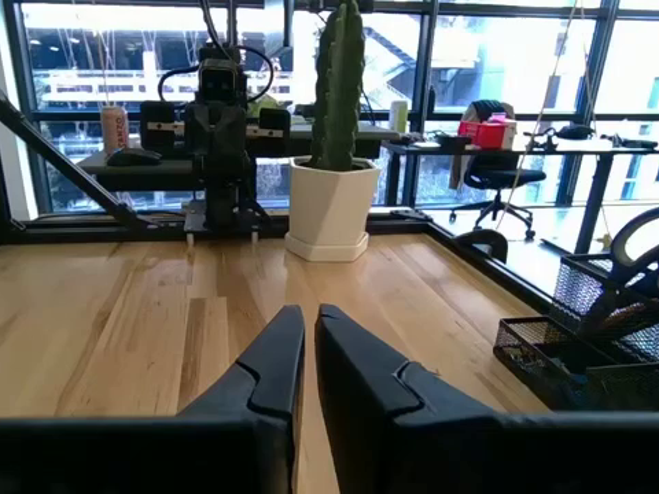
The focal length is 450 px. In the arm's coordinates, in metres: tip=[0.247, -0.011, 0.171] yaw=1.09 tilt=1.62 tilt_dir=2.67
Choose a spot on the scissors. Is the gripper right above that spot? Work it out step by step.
Scissors: at (654, 286)
Going straight down, the gripper lands: below the picture
Gap right in the picture ≈ 0.278 m
Gap up in the picture ≈ 0.211 m
Picture right, in the arm's axes = (cos(yaw), sin(yaw)) = (cos(1.09), sin(1.09)) = (0.462, 0.887)
Picture up, in the arm's axes = (-sin(yaw), cos(yaw)) = (-0.887, 0.462)
Move = gap right × picture right + gap up × picture up = 0.278 × (0.462, 0.887) + 0.211 × (-0.887, 0.462) = (-0.059, 0.344) m
Target = tip + move = (0.247, -0.011) + (-0.059, 0.344) = (0.188, 0.333) m
Distance to move = √((-0.059)² + 0.344²) = 0.349 m
Lined up (within 0.02 m)? 0.349 ≥ 0.02, so no
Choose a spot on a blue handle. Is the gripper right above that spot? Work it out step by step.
Blue handle: at (629, 266)
Going straight down, the gripper lands: below the picture
Gap right in the picture ≈ 0.267 m
Gap up in the picture ≈ 0.226 m
Picture right, in the arm's axes = (cos(yaw), sin(yaw)) = (cos(1.09), sin(1.09)) = (0.462, 0.887)
Picture up, in the arm's axes = (-sin(yaw), cos(yaw)) = (-0.887, 0.462)
Move = gap right × picture right + gap up × picture up = 0.267 × (0.462, 0.887) + 0.226 × (-0.887, 0.462) = (-0.077, 0.341) m
Target = tip + move = (0.247, -0.011) + (-0.077, 0.341) = (0.170, 0.330) m
Distance to move = √((-0.077)² + 0.341²) = 0.350 m
Lined up (within 0.02 m)? 0.350 ≥ 0.02, so no
